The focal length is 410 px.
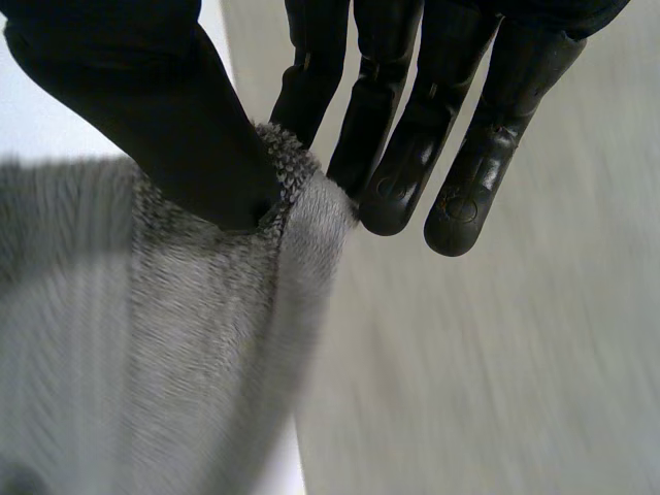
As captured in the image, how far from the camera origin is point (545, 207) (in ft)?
1.851

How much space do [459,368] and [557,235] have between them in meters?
0.231

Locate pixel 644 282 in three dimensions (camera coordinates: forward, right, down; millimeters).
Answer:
(524, 414, 49)

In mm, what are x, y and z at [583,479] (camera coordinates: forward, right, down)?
(531, 339, 310)

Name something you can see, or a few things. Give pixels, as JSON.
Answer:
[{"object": "towel", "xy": [185, 341]}]

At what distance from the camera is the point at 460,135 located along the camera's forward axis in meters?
0.601

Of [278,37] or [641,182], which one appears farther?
[278,37]

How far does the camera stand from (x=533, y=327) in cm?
55.9

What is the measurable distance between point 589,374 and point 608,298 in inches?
4.13

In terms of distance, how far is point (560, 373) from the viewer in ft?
1.791

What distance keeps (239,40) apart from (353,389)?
62.7 centimetres

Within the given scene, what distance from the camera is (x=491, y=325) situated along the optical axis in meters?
0.575

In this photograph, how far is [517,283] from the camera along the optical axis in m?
0.568

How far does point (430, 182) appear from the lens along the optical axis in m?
0.611

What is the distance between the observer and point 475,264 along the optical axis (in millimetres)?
586

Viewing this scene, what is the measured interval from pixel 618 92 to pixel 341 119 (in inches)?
15.26

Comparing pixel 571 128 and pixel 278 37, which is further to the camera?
pixel 278 37
